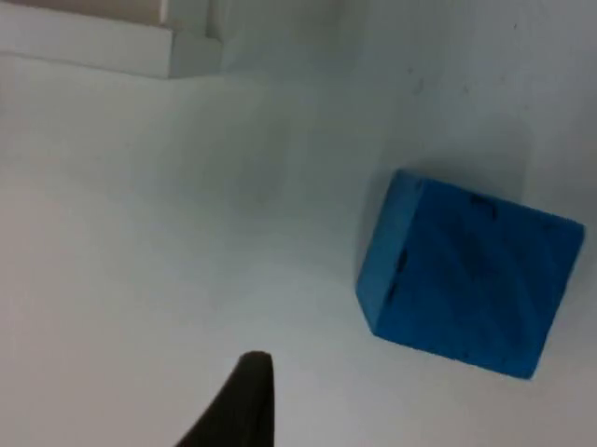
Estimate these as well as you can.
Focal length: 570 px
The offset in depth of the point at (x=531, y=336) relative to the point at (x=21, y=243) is -43 mm.
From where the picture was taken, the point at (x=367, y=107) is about 203 mm away.
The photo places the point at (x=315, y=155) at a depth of 206 mm.
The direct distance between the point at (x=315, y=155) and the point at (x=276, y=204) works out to 23 mm.
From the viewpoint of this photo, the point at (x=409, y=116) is 204 mm away.
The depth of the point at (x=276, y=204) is 208 mm.
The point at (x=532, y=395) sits 220 mm from the camera.
